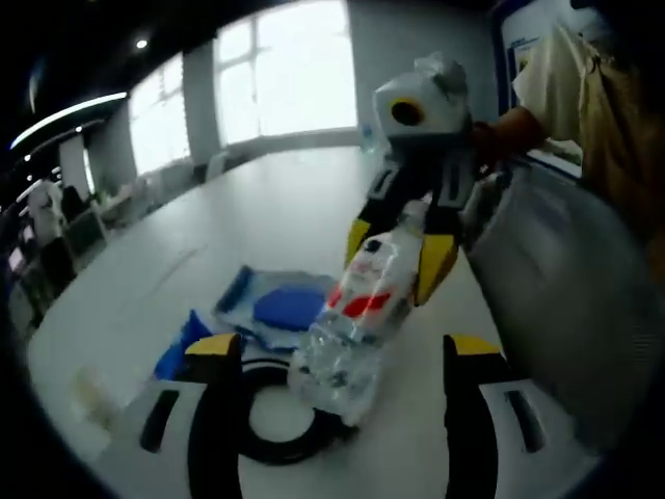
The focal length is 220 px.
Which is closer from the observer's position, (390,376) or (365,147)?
(390,376)

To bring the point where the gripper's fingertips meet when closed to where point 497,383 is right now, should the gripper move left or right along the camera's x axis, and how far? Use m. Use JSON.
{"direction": "right", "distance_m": 0.060}

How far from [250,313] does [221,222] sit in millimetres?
386

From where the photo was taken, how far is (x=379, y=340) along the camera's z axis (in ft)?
0.417

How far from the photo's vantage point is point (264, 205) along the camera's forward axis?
63.2cm

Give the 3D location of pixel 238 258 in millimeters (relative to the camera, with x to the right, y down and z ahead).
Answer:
(-196, 27, 388)

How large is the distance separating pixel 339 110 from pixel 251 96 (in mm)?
1067

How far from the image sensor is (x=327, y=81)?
5.978ft

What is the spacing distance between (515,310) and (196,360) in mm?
314

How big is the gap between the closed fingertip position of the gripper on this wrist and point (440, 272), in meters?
0.073

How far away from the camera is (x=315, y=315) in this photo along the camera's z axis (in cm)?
25.3

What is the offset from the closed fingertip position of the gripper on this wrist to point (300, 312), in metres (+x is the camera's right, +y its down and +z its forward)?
(-0.047, 0.033, 0.133)

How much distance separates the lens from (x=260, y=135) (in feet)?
7.329

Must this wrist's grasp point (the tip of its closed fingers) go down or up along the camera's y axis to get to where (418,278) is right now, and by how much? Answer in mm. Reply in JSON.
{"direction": "up", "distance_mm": 28}

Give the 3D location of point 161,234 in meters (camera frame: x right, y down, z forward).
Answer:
(-0.576, -0.030, 0.534)

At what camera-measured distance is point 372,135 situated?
4.809 feet

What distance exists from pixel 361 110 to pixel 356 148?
604 millimetres

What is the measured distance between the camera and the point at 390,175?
188mm

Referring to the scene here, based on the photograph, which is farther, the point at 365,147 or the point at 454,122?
the point at 365,147

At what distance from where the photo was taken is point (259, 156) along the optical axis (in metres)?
2.366

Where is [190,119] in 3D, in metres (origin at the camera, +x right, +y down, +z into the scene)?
(-2.050, -1.699, 2.120)

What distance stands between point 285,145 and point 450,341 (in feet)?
8.363

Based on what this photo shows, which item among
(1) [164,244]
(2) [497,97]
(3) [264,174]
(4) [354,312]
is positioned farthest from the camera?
(2) [497,97]

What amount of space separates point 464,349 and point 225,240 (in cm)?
49.2

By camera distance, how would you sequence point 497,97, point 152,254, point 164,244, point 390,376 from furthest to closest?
1. point 497,97
2. point 164,244
3. point 152,254
4. point 390,376

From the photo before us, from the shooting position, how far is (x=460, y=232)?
138 mm

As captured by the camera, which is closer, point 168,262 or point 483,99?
point 168,262
